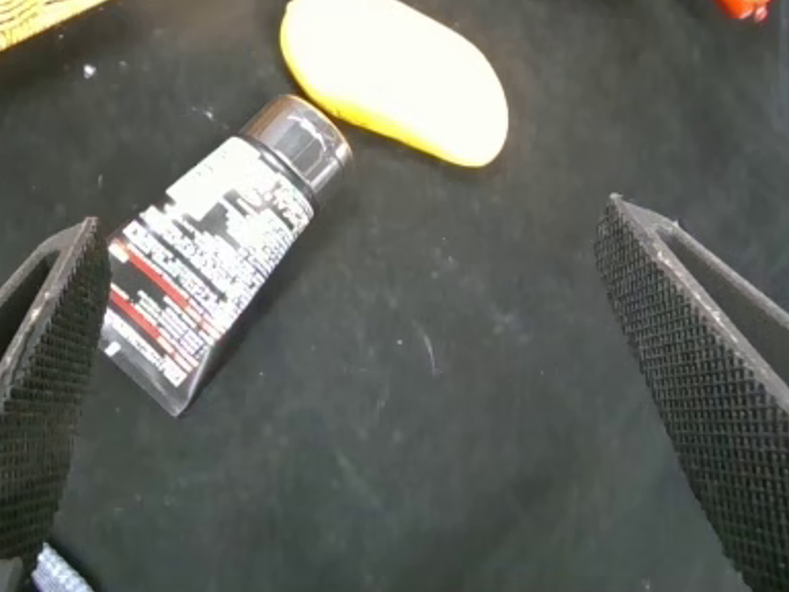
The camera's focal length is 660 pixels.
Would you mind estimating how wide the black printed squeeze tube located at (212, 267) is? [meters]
0.054 m
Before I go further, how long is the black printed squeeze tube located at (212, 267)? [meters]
0.131 m
